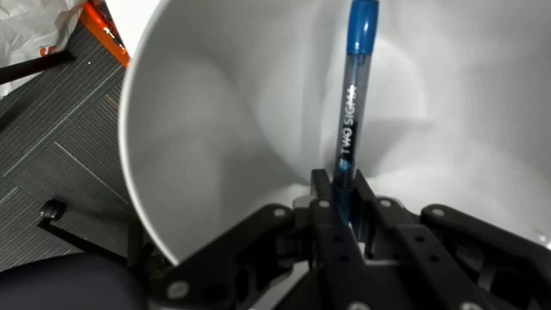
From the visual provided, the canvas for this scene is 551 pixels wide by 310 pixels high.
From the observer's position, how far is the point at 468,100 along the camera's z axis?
0.15 meters

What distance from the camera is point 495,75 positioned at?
0.14m

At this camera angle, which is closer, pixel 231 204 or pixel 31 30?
pixel 231 204

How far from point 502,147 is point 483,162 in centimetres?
1.1

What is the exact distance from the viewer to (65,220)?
1.12 m

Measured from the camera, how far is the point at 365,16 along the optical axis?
0.390 feet

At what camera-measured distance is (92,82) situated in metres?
0.90

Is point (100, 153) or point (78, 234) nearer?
point (100, 153)

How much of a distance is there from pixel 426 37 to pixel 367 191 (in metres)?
0.08

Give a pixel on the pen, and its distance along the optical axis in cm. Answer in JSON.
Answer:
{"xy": [353, 108], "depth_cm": 13.3}

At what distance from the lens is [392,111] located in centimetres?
16.6

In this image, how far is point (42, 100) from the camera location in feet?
3.05

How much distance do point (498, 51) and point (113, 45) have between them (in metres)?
0.93

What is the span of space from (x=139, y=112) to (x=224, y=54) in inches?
1.83

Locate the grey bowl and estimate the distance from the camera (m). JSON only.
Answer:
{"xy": [185, 124], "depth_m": 0.127}

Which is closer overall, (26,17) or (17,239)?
(26,17)

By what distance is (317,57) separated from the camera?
154mm

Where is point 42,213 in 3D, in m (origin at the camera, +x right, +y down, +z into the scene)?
(-0.775, 0.190, 1.041)

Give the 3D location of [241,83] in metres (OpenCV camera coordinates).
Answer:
(-0.017, -0.035, 0.150)
